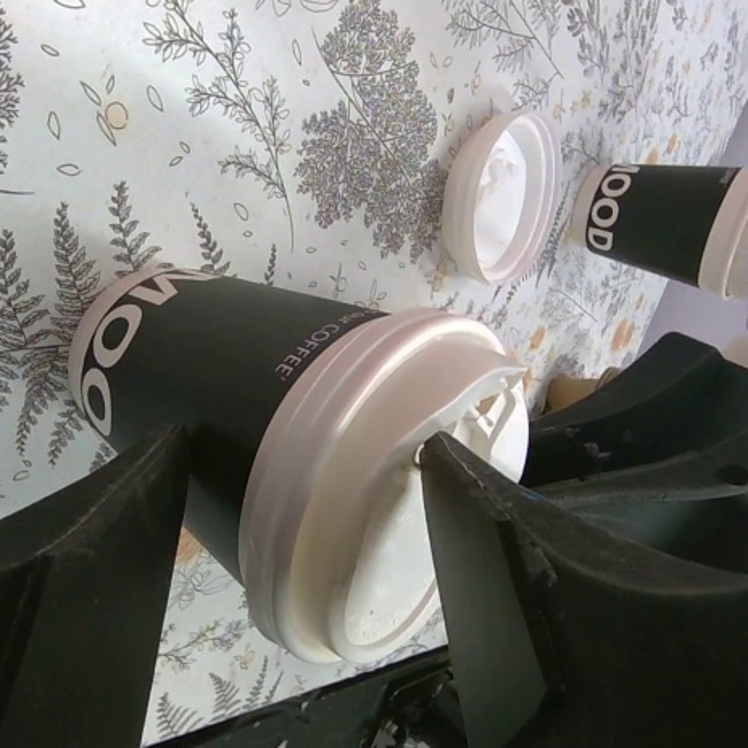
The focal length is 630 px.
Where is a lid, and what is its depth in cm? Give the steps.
Position in the image: (334, 542)
Edge pixels: (274, 639), (475, 321)
Apparent size = √((475 − 274)² + (639 − 321)²) = 376 px
True size ≈ 8.2 cm
Depth = focal length × true size / apparent size = 630 × 8.2 / 376 = 13.7 cm
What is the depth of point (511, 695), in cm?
8.2
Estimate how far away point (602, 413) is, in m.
0.211
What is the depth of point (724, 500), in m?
0.188
